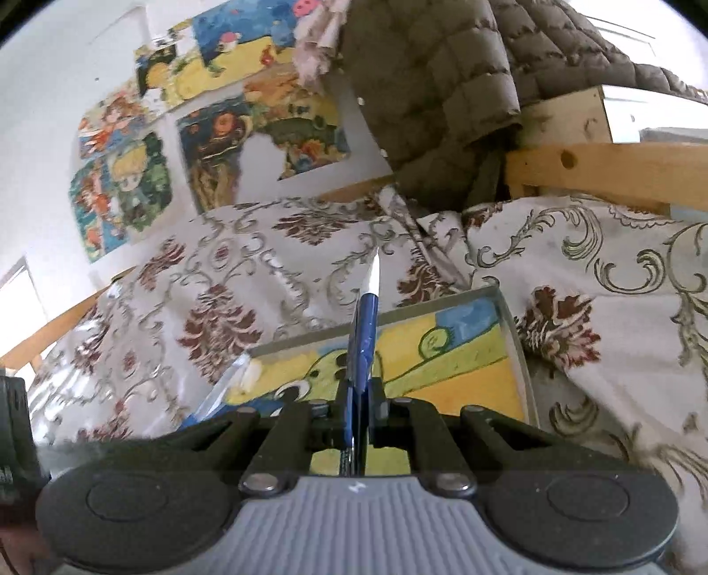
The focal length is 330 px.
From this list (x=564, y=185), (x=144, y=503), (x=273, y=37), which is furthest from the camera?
(x=273, y=37)

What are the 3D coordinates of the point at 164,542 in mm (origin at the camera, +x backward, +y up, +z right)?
(-34, -36, -30)

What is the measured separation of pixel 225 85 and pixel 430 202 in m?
0.793

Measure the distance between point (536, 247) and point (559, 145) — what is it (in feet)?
0.496

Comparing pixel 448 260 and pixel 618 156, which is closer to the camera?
pixel 618 156

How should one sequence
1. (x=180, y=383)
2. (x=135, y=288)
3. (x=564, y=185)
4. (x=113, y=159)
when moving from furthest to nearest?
1. (x=113, y=159)
2. (x=135, y=288)
3. (x=180, y=383)
4. (x=564, y=185)

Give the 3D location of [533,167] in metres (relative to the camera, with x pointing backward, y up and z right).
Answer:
(-0.391, 0.200, 0.251)

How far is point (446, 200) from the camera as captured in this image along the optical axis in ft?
1.998

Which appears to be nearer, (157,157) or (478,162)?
(478,162)

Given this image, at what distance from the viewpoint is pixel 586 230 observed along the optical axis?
0.257m

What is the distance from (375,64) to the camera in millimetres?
551

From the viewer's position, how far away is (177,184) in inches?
36.63

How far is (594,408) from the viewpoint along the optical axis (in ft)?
0.536

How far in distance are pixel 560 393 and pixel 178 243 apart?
2.582 ft

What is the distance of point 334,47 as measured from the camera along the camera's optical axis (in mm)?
591

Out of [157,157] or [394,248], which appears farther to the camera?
[157,157]

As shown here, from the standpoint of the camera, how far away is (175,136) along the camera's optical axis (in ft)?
2.851

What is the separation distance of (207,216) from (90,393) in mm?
501

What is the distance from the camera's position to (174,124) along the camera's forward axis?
853mm

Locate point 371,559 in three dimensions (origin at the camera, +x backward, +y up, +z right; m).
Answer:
(-0.037, -0.036, 0.002)

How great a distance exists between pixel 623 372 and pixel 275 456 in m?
0.185

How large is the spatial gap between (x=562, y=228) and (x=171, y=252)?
0.757 m

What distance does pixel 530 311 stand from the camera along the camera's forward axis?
0.932 feet
